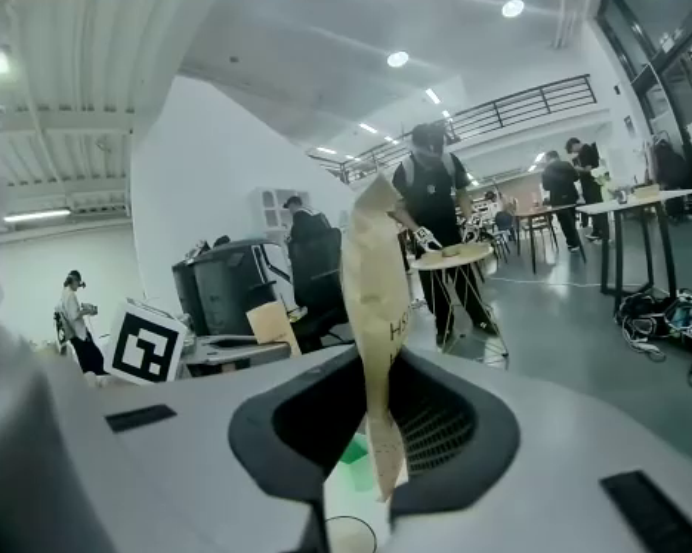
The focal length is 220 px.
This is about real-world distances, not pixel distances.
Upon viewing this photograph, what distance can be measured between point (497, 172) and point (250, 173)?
5.517m

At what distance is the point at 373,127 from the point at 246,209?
18.748 feet

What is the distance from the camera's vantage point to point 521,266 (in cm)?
252.5

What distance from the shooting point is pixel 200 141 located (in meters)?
2.376

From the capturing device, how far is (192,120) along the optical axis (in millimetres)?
2270

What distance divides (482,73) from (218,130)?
621.3 centimetres

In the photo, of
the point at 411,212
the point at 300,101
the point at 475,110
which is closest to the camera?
the point at 411,212

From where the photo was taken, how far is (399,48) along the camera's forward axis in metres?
3.447

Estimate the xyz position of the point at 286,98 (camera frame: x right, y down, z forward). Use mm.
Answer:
(-1961, -5078, 5273)

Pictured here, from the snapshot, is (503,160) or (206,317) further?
(503,160)

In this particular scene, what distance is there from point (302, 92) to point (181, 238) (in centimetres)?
560.1

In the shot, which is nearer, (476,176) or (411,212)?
(411,212)

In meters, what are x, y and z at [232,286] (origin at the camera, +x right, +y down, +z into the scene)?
(-0.803, 0.084, 1.558)

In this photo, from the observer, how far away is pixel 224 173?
2.647 metres

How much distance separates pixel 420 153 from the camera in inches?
47.58

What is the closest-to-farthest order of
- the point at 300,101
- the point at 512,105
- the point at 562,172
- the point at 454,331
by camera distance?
the point at 454,331, the point at 562,172, the point at 512,105, the point at 300,101

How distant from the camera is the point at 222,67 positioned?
364.1 centimetres

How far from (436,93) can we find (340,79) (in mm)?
2752

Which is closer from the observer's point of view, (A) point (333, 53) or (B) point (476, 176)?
(A) point (333, 53)

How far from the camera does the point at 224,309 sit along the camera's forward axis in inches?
62.36

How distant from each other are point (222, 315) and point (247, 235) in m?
1.562

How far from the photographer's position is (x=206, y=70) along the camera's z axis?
3.597 meters

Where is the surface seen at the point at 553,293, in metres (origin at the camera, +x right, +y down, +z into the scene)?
(1.876, 0.240, 1.546)
